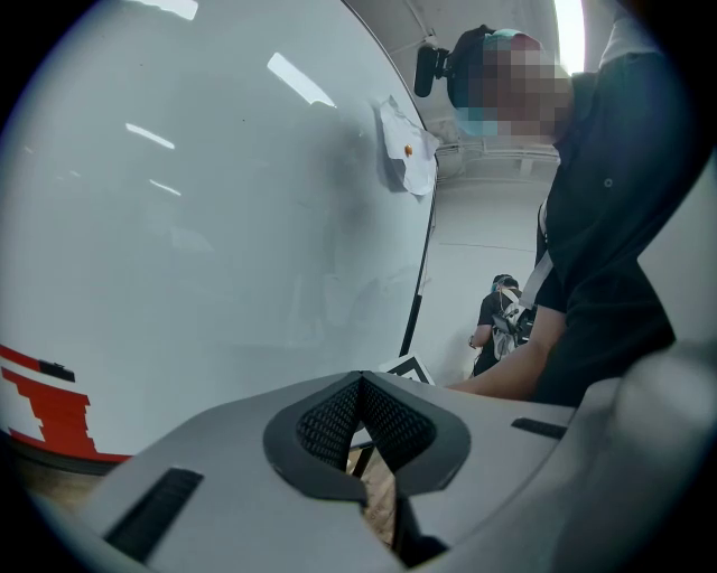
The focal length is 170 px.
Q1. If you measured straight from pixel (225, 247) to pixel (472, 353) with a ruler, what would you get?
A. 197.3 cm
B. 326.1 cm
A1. A

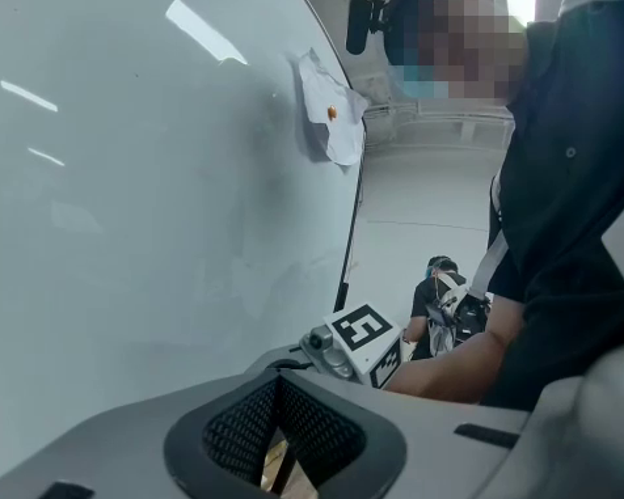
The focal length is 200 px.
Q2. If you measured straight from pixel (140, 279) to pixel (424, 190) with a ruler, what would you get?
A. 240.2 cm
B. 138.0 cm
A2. A

